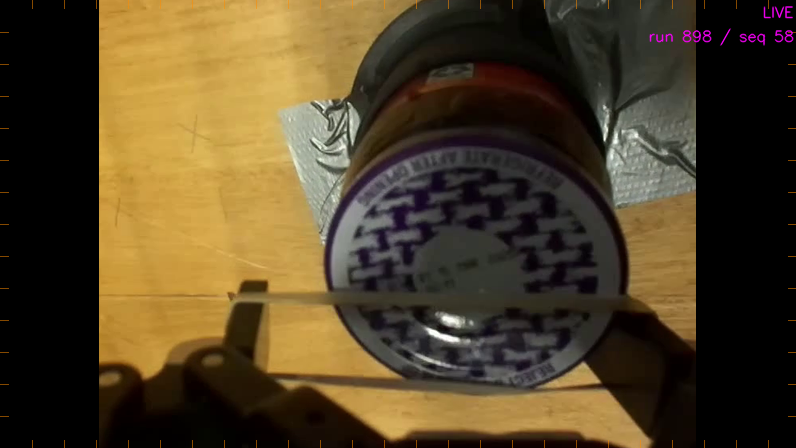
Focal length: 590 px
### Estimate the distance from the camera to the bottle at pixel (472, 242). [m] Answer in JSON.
{"estimate_m": 0.145}

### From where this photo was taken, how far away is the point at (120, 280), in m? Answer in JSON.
{"estimate_m": 0.323}

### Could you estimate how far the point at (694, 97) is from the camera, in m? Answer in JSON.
{"estimate_m": 0.246}

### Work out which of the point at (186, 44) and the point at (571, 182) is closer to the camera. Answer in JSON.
{"estimate": "point at (571, 182)"}

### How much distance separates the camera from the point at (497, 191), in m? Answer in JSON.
{"estimate_m": 0.140}

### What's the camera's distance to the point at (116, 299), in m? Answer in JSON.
{"estimate_m": 0.329}

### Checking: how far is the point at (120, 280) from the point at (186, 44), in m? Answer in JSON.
{"estimate_m": 0.146}

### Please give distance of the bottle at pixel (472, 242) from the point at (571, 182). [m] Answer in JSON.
{"estimate_m": 0.026}

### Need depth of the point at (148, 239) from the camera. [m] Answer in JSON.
{"estimate_m": 0.308}

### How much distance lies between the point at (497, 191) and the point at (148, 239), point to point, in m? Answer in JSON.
{"estimate_m": 0.232}

